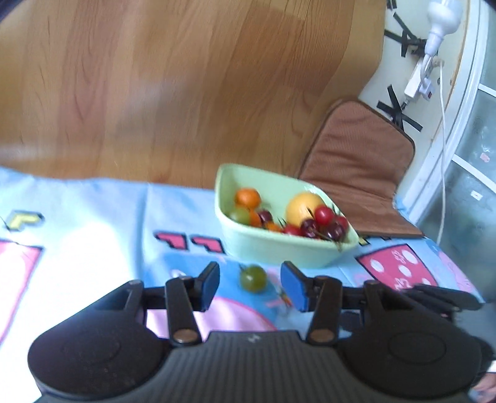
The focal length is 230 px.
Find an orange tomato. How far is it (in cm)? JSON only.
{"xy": [247, 196], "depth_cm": 32.1}
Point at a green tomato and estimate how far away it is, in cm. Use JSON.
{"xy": [252, 276], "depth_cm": 20.6}
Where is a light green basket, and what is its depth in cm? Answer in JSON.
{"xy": [248, 244], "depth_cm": 22.9}
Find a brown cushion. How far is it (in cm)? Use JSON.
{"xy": [359, 158], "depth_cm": 47.3}
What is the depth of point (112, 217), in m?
0.231
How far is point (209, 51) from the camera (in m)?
0.268
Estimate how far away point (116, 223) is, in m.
0.225
